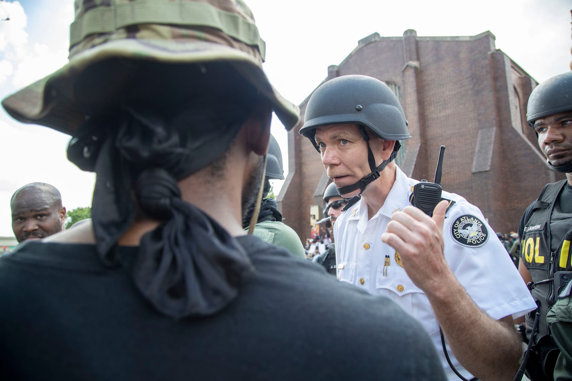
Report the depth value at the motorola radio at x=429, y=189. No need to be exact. Approximately 113 centimetres
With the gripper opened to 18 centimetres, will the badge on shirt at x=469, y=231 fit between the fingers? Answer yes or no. Yes
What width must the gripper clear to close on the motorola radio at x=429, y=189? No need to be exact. Approximately 6 centimetres
